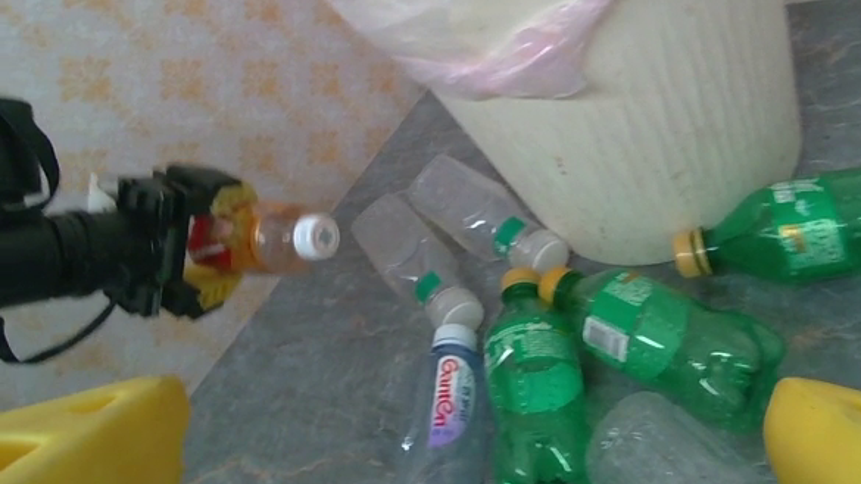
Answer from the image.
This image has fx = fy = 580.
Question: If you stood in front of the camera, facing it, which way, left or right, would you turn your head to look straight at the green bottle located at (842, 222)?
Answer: left

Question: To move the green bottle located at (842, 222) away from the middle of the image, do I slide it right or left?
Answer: right

